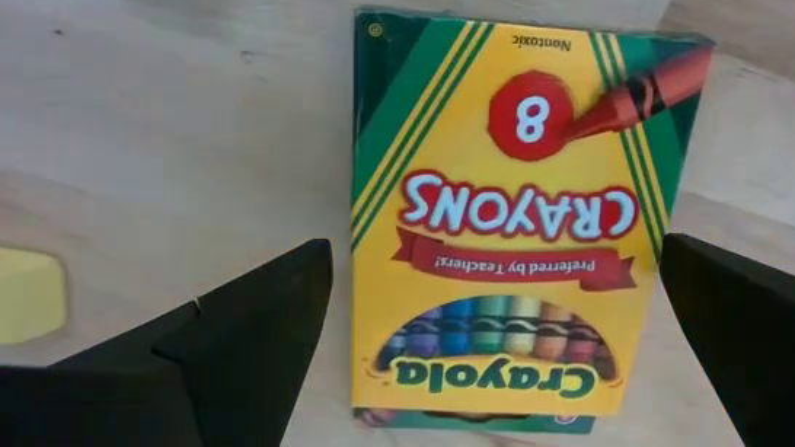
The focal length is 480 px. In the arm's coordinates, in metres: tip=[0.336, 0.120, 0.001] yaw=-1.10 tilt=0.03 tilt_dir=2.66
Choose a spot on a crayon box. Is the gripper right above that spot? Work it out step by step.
Crayon box: at (521, 120)
Where the gripper would land: (509, 262)
Gap right in the image ≈ 0.002 m
Gap up in the image ≈ 0.034 m
Image right, in the arm's axes = (cos(yaw), sin(yaw)) = (cos(-1.10), sin(-1.10)) = (0.454, -0.891)
Image up, in the arm's axes = (-sin(yaw), cos(yaw)) = (0.891, 0.454)
Move = gap right * image right + gap up * image up = 0.002 * (0.454, -0.891) + 0.034 * (0.891, 0.454) = (0.031, 0.014) m
Goal = tip + move = (0.336, 0.120) + (0.031, 0.014) = (0.367, 0.134) m
Distance to move = sqrt(0.031^2 + 0.014^2) = 0.034 m
Lined up (within 0.02 m)? 0.034 >= 0.02, so no
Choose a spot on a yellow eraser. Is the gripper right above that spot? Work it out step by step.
Yellow eraser: at (34, 310)
Where the gripper would land: (509, 262)
Gap right in the image ≈ -0.115 m
Gap up in the image ≈ -0.014 m
Image right, in the arm's axes = (cos(yaw), sin(yaw)) = (cos(-1.10), sin(-1.10)) = (0.454, -0.891)
Image up, in the arm's axes = (-sin(yaw), cos(yaw)) = (0.891, 0.454)
Move = gap right * image right + gap up * image up = -0.115 * (0.454, -0.891) + (-0.014) * (0.891, 0.454) = (-0.065, 0.096) m
Goal = tip + move = (0.336, 0.120) + (-0.065, 0.096) = (0.271, 0.216) m
Distance to move = sqrt((-0.065)^2 + 0.096^2) = 0.116 m
Lined up (within 0.02 m)? 0.116 >= 0.02, so no
